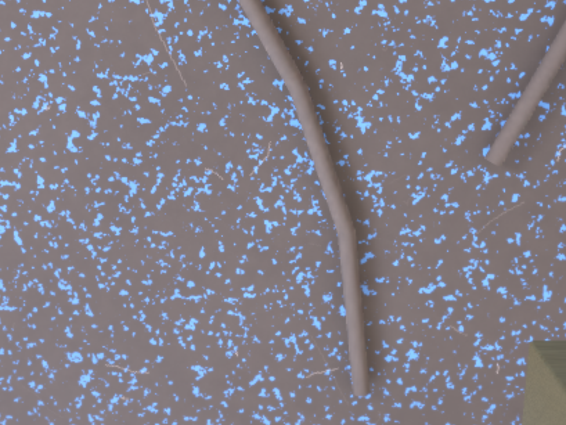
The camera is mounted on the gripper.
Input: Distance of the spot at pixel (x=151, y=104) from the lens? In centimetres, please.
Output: 21.5 centimetres.
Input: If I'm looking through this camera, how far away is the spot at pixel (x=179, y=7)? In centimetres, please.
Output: 20.8 centimetres.
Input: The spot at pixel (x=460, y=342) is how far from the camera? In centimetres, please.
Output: 24.2 centimetres.
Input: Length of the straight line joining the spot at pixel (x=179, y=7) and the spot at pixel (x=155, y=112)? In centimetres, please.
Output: 2.9 centimetres.
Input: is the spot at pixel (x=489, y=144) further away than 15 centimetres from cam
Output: Yes.
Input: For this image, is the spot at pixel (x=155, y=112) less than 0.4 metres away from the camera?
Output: Yes.
